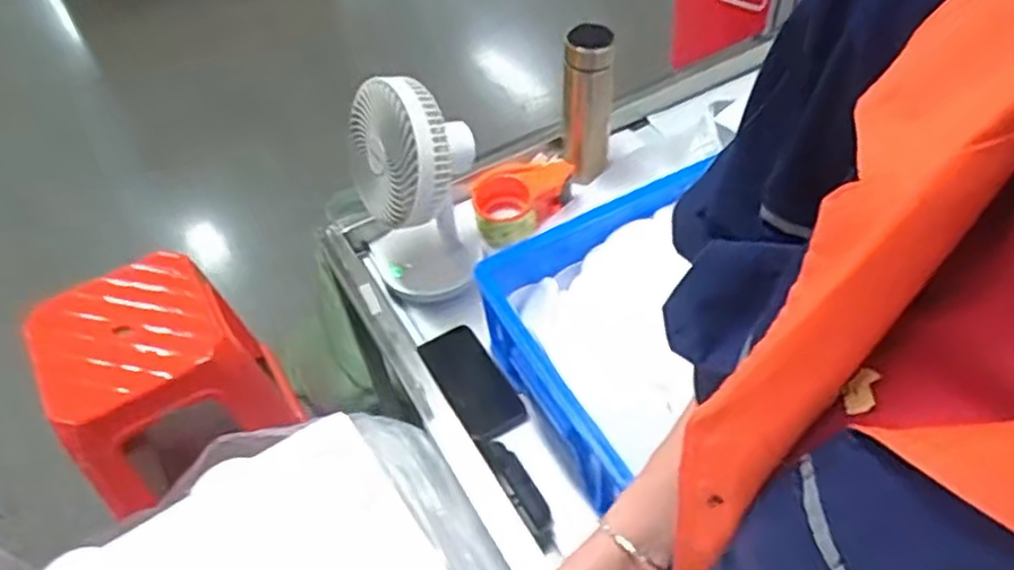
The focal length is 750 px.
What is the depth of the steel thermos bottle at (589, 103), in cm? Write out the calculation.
Edges: (589, 22), (587, 184)
True size ~ 20.8 cm
Apparent size = sqrt((589 - 587)**2 + (184 - 22)**2) = 162 px
Depth = focal length * true size / apparent size = 750 * 20.8 / 162 = 96.3 cm
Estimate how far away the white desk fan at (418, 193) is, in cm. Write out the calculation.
Edges: (413, 78), (413, 302)
True size ~ 26.3 cm
Apparent size = 302 - 78 = 224 px
Depth = focal length * true size / apparent size = 750 * 26.3 / 224 = 88.1 cm
